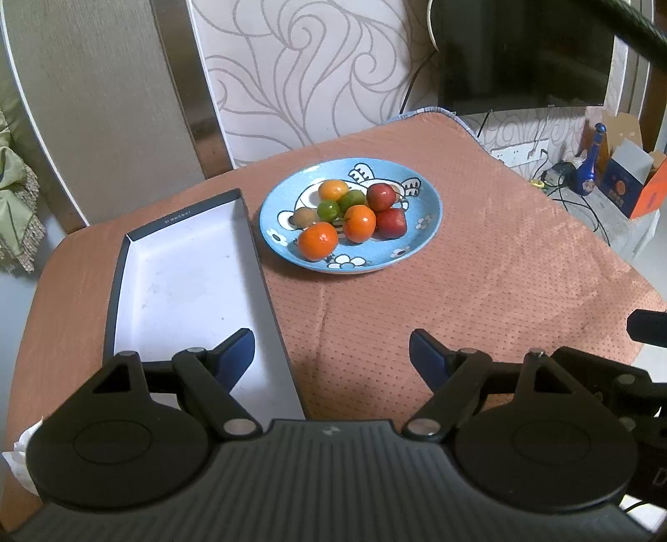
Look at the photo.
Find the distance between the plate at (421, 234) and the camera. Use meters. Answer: About 0.320 meters.
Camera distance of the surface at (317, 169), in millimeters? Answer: About 411 millimeters.
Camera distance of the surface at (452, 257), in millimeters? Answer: About 316 millimeters.
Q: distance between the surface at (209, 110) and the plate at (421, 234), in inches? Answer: About 16.0 inches.
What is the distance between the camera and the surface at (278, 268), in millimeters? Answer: About 332 millimeters.
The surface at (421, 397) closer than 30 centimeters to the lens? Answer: Yes.
